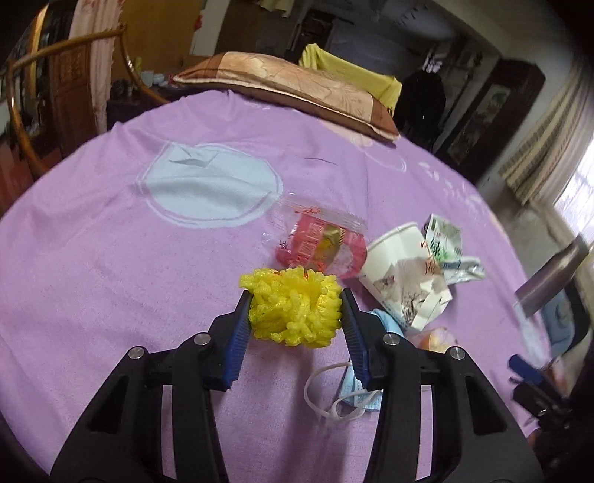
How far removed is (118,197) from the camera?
6.46 inches

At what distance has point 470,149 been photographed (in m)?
1.361

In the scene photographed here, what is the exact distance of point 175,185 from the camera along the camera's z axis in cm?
19.7

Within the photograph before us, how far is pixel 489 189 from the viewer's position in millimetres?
1321

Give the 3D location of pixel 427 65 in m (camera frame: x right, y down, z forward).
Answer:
(2.273, -3.025, 2.671)

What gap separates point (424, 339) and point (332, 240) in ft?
0.367

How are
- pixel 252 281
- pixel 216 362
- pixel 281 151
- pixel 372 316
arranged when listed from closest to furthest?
pixel 216 362 < pixel 372 316 < pixel 252 281 < pixel 281 151

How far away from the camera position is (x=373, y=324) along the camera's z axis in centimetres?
8.6

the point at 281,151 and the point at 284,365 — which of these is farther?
the point at 281,151

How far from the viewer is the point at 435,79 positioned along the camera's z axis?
1.581 meters

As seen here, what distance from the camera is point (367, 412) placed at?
11.9 centimetres

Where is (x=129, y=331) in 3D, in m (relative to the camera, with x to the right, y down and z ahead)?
(-0.105, 0.059, 0.106)

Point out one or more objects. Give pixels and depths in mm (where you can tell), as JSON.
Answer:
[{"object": "red plastic packet", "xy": [319, 242], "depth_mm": 143}, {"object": "blue face mask", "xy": [357, 400], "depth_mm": 116}, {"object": "purple bedsheet", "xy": [111, 260], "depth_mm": 129}, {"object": "yellow foam fruit net", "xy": [290, 310]}]

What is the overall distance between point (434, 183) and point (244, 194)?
0.488 metres

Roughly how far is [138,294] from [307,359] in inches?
4.85

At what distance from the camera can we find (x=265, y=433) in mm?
96

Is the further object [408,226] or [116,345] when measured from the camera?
[408,226]

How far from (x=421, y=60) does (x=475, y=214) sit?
484.0 cm
